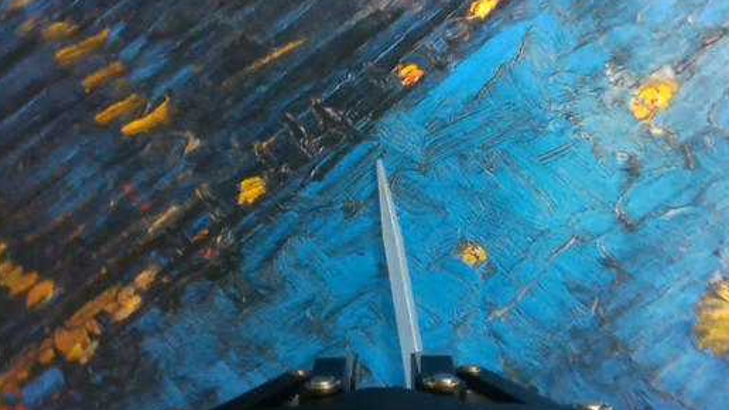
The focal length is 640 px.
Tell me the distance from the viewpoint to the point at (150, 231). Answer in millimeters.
336 millimeters

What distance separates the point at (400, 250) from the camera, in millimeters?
326 millimeters

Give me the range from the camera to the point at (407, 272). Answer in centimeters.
32.5 centimeters

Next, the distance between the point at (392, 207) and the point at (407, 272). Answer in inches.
1.3 inches

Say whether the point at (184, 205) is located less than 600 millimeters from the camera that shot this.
Yes

